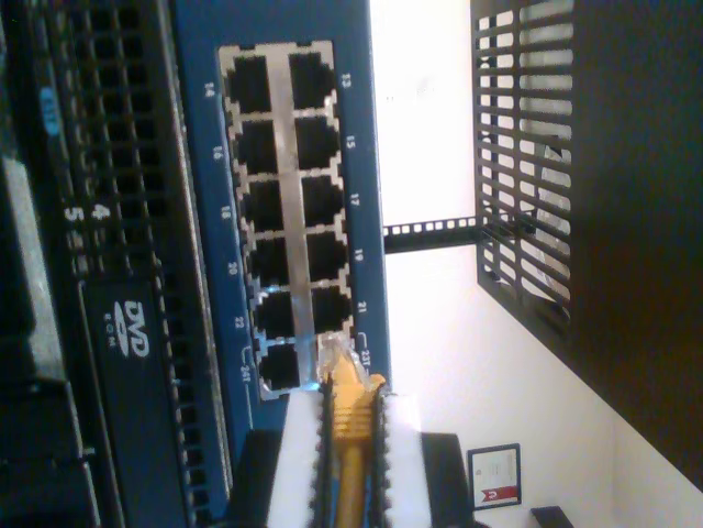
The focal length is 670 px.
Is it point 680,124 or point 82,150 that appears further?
point 680,124

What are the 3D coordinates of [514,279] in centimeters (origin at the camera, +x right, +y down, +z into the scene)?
(11.7, 1.4, 50.7)

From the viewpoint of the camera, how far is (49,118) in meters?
0.14

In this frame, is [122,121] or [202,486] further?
[202,486]

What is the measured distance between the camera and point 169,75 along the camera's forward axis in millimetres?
142

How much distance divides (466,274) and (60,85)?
8.710 ft

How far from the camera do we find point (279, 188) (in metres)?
0.16

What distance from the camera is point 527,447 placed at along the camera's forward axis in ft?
9.71

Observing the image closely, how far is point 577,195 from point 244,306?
275 mm

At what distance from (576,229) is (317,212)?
10.58 inches

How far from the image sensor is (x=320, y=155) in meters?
0.16

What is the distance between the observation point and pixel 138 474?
0.531 feet

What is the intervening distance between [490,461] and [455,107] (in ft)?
5.91

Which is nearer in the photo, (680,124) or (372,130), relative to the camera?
(372,130)

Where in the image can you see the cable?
[348, 413]

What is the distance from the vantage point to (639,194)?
1.068 feet

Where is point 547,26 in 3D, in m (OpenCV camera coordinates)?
(0.113, -0.142, 0.407)

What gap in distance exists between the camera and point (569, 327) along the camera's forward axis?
16.41 inches
